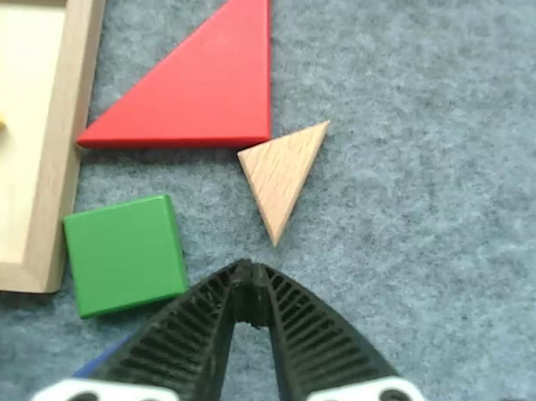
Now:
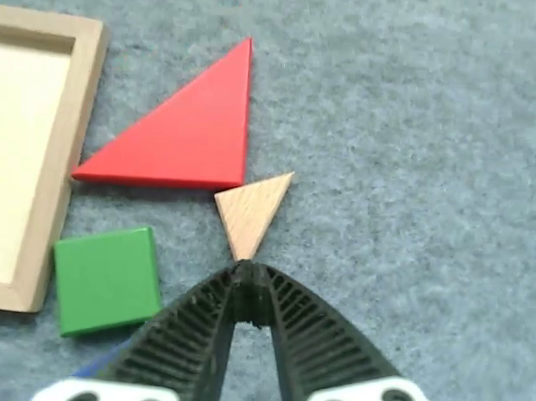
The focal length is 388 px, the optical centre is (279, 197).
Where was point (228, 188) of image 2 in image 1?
[252, 145]
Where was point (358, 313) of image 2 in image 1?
[414, 279]
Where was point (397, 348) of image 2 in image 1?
[463, 317]
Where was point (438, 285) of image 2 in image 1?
[511, 243]
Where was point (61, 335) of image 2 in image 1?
[81, 317]
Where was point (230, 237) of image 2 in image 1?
[259, 201]
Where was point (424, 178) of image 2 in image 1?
[487, 119]
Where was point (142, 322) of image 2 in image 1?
[167, 300]
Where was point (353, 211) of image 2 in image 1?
[402, 163]
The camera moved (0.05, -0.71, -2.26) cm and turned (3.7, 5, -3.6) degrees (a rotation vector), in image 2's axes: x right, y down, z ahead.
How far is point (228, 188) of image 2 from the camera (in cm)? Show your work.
In image 1: (252, 145)
Lens distortion: small
Without the rotation = (252, 145) rotated by (-3.7, -5, 3.6) degrees = (221, 167)
Disparity in y = 167 - 188 = -21 px
Pixels from centre = 167 - 197 = -30 px
Depth = (focal length * move down - pixels from centre * move ahead) / disparity = (388 * (-0.71) - (-30) * (-2.26)) / (-21) = (-275.48 - 67.8) / (-21) = -343.28 / (-21) = 16.3 cm
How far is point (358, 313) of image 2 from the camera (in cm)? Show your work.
In image 1: (414, 279)
Lens distortion: small
Without the rotation = (414, 279) rotated by (-3.7, -5, 3.6) degrees = (373, 310)
Disparity in x = 373 - 358 = 15 px
Pixels from centre = 373 - 279 = 94 px
Depth = (focal length * move right - pixels from centre * move ahead) / disparity = (388 * 0.05 - 94 * (-2.26)) / 15 = (19.4 - (-212.44)) / 15 = 231.84 / 15 = 15.5 cm
